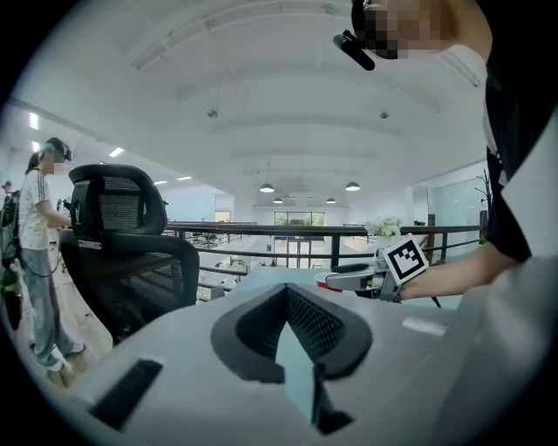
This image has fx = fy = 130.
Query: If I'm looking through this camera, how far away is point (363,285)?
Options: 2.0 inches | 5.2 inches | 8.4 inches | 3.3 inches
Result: 8.4 inches
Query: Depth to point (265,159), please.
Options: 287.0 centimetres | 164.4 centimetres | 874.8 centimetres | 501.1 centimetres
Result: 501.1 centimetres
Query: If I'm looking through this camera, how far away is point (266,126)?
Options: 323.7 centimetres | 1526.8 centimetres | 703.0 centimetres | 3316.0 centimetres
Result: 323.7 centimetres
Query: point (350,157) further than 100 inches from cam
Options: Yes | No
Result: Yes
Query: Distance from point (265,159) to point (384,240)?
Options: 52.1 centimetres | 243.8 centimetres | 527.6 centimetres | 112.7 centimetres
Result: 527.6 centimetres
